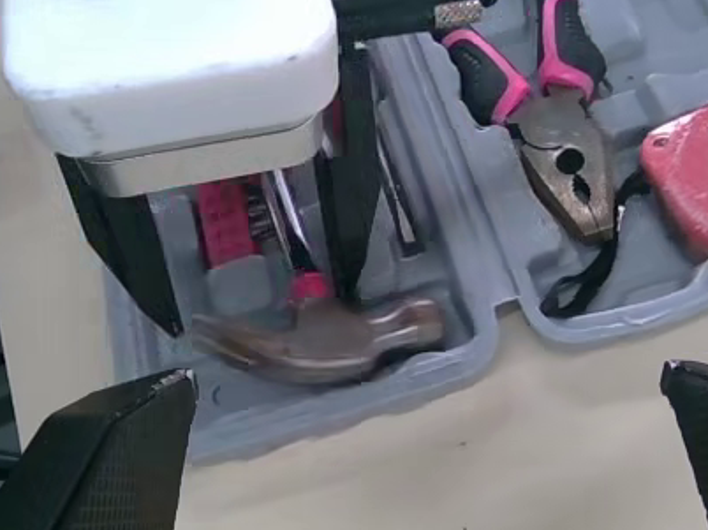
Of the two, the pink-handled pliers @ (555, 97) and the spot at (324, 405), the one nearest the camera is the spot at (324, 405).
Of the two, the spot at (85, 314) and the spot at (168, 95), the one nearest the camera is the spot at (168, 95).
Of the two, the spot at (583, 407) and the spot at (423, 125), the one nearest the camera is the spot at (583, 407).
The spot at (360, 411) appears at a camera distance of 8.1 inches.
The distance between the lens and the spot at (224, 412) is 8.5 inches.
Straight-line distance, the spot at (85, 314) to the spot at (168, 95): 6.9 inches.
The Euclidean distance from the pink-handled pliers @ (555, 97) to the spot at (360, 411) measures 4.9 inches.
